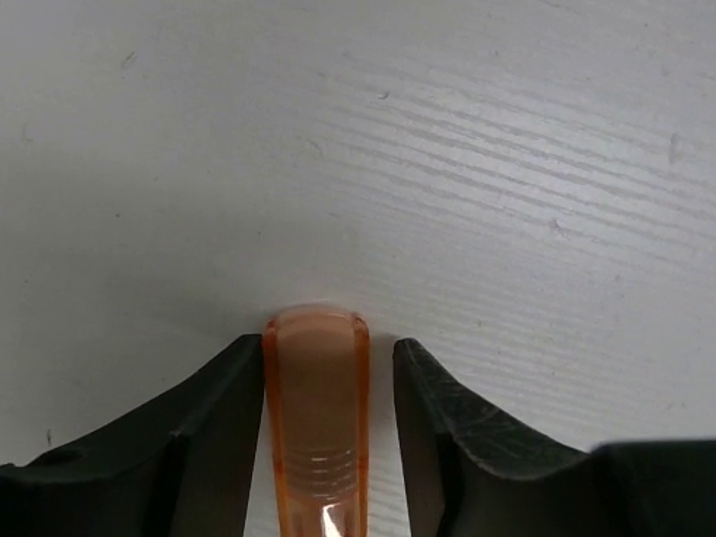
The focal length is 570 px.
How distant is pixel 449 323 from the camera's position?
0.512 feet

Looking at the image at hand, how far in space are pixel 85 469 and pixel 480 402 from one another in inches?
2.45

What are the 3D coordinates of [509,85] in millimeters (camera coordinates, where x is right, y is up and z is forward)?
(40, 48, 151)

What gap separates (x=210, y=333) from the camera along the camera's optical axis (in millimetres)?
153

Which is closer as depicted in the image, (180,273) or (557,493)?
(557,493)

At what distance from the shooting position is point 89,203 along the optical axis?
0.486 feet

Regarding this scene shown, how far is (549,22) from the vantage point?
0.494 feet

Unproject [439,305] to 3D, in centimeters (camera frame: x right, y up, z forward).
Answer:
(2.2, -1.0, 15.5)

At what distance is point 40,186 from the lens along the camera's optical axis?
14.7 cm

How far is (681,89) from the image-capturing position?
15.4 cm

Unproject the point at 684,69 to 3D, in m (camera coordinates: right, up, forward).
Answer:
(0.087, 0.053, 0.153)

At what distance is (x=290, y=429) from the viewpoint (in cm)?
14.1

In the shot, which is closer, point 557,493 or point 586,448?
point 557,493

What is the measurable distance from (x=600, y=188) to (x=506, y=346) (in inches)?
1.95

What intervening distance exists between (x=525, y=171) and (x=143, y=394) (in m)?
0.119

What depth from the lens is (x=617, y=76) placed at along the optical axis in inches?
6.01

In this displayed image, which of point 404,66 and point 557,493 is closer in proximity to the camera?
point 557,493

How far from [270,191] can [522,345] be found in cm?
8.0

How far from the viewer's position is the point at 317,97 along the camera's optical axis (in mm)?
149

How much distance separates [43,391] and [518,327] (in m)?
0.131
